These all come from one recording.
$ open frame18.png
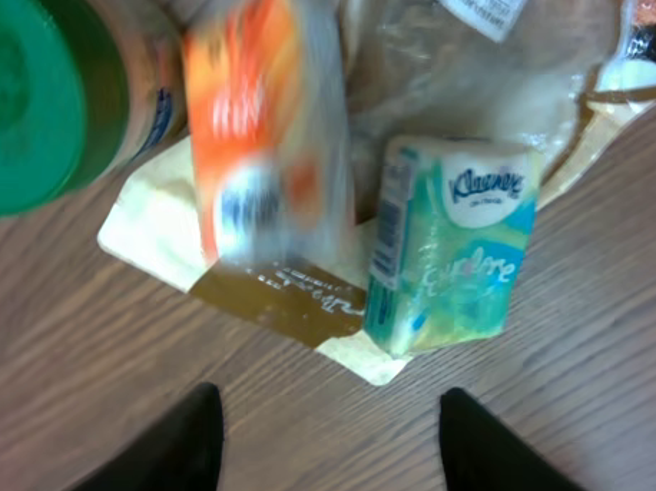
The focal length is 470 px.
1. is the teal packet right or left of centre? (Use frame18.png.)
right
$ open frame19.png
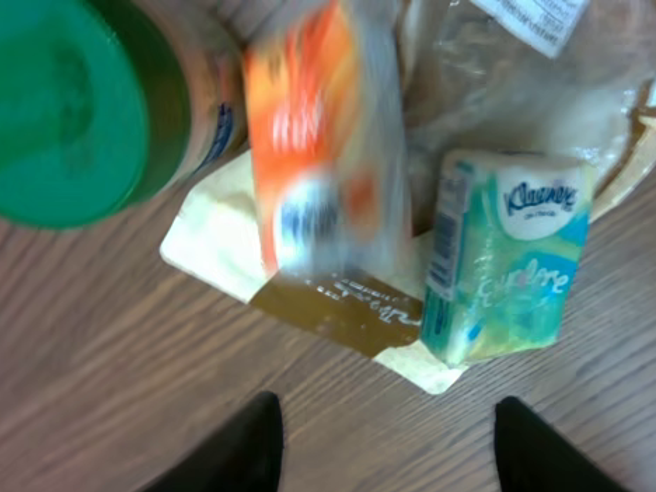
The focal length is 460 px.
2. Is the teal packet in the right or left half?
right
